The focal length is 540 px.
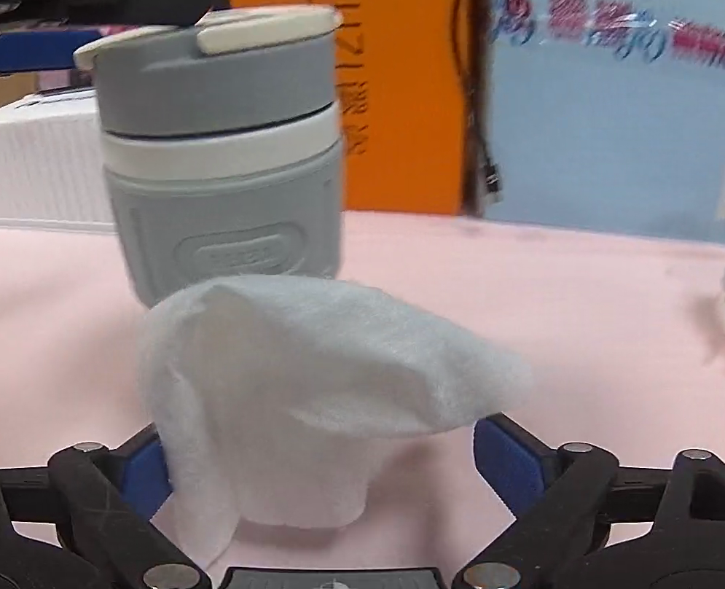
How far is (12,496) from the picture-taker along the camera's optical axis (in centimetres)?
7.7

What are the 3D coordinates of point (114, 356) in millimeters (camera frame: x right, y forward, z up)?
(-122, 249, -31)

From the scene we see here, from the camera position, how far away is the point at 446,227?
365 mm

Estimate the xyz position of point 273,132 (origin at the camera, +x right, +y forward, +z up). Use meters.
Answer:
(-0.024, 0.146, 0.045)

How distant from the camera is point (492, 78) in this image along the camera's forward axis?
1.040 ft

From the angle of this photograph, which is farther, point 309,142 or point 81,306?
point 81,306

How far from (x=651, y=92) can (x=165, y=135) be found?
0.997 feet

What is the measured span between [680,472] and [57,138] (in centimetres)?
40.3

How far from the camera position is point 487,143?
1.100 ft

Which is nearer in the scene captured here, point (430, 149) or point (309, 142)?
point (309, 142)

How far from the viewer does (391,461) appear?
19.6 cm

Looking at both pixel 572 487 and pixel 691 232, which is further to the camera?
pixel 691 232

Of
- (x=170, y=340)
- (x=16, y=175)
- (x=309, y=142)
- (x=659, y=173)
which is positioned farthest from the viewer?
(x=16, y=175)

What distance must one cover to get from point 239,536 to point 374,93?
0.906 feet

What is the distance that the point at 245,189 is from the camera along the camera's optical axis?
0.148 m

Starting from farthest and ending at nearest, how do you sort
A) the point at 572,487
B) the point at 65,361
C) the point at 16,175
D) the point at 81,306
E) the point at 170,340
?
1. the point at 16,175
2. the point at 81,306
3. the point at 65,361
4. the point at 170,340
5. the point at 572,487

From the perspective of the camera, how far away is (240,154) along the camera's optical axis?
0.144 m

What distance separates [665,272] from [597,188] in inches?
2.90

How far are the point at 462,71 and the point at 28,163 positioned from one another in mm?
325

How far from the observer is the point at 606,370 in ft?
0.774

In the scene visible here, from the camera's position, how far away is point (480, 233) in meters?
0.355

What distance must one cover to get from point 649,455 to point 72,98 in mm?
449

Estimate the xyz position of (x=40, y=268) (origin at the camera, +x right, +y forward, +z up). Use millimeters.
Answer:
(-222, 330, 18)
